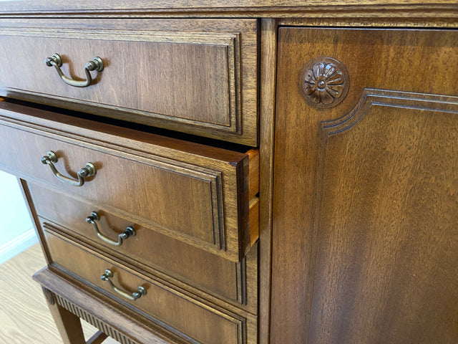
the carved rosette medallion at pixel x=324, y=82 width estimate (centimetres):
5.3
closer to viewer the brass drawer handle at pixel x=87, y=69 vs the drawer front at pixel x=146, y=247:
brass drawer handle
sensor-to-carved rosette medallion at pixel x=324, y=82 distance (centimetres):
59.6
